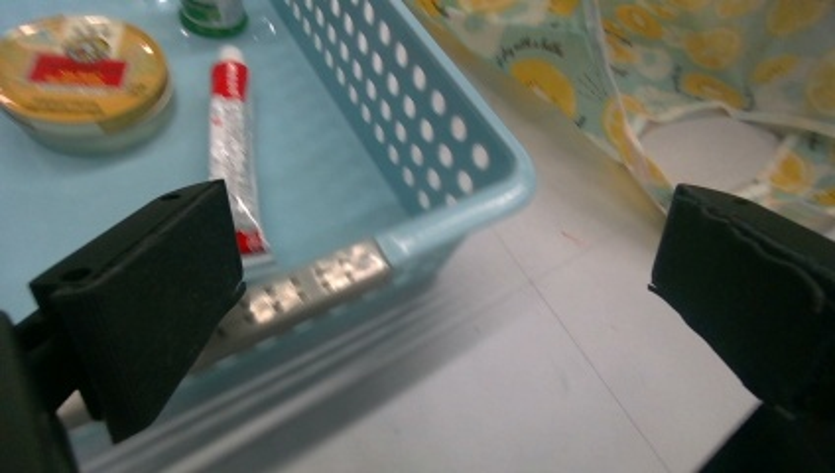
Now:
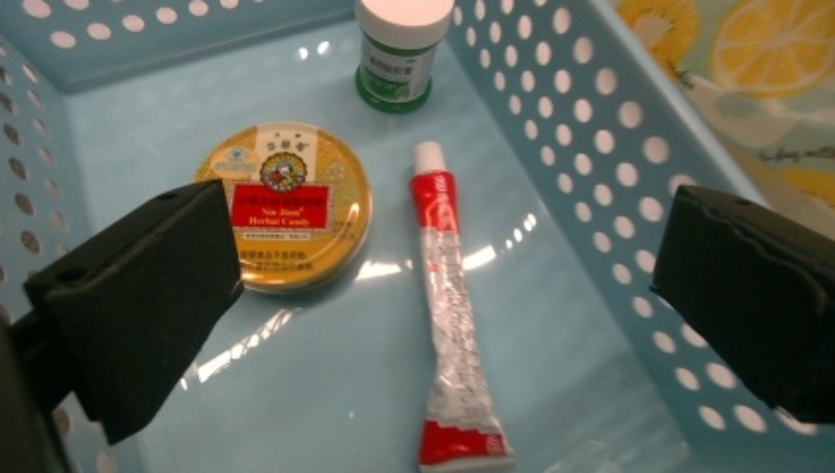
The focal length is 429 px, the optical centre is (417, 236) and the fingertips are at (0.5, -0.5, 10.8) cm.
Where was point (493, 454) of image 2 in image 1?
[253, 249]
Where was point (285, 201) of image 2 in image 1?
[85, 68]
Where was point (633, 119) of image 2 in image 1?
out of view
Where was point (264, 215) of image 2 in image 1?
[62, 76]
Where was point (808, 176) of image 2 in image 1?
[523, 67]
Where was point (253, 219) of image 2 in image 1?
[50, 77]
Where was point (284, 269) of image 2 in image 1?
[75, 112]
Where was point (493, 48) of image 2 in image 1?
[300, 2]
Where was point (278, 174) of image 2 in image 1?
[82, 51]
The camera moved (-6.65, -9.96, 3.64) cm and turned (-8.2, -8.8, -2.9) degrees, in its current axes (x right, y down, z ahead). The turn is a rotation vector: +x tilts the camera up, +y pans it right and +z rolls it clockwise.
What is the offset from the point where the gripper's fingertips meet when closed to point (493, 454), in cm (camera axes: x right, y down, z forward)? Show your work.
In image 1: (253, 249)
Lens distortion: small
Corrected for the turn = (253, 249) rotated by (8.2, 8.8, 2.9) degrees = (325, 182)
Parallax in y = 182 − 454 = -272 px
Pixels from centre = 182 − 236 = -54 px
Depth = (focal length × move down − pixels from centre × move ahead) / parallax = (429 × (-9.96) − (-54) × 3.64) / (-272) = (-4272.84 − (-196.56)) / (-272) = -4076.28 / (-272) = 15.0 cm
Right of the camera = (x − centre x) × depth / focal length = (493 − 417) × 15.0 / 429 = 2.7 cm
Down from the camera = (y − centre y) × depth / focal length = (454 − 236) × 15.0 / 429 = 7.6 cm
Offset = (right, down, depth) − fingertips = (2.7, 7.6, 15.0) − (0.5, -0.5, 10.8) = (2.2, 8.1, 4.2) cm
Between the fingers? no
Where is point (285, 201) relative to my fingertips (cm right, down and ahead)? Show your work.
In image 1: (85, 68)
Lens distortion: small
Corrected for the turn = (85, 68) rotated by (8.2, 8.8, 2.9) degrees = (172, -1)
Parallax in y = -1 − 201 = -202 px
Pixels from centre = -1 − 236 = -237 px
Depth = (focal length × move down − pixels from centre × move ahead) / parallax = (429 × (-9.96) − (-237) × 3.64) / (-202) = (-4272.84 − (-862.68)) / (-202) = -3410.16 / (-202) = 16.9 cm
Right of the camera = (x − centre x) × depth / focal length = (285 − 417) × 16.9 / 429 = -5.2 cm
Down from the camera = (y − centre y) × depth / focal length = (201 − 236) × 16.9 / 429 = -1.4 cm
Offset = (right, down, depth) − fingertips = (-5.2, -1.4, 16.9) − (0.5, -0.5, 10.8) = (-5.7, -0.9, 6.1) cm
Between the fingers? no
